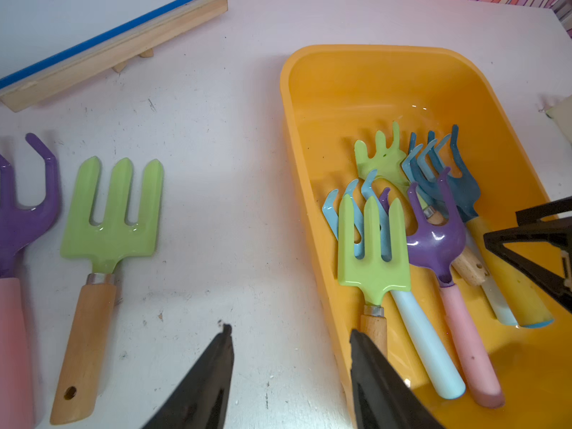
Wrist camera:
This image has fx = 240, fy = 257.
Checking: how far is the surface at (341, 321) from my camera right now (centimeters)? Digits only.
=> 16.2
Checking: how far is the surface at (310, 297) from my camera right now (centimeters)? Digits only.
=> 23.0
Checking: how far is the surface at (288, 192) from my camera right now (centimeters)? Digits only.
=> 25.5
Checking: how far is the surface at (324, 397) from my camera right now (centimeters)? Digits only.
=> 20.9
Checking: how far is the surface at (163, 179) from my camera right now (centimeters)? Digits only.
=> 23.3
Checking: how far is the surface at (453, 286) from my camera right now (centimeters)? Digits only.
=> 23.3
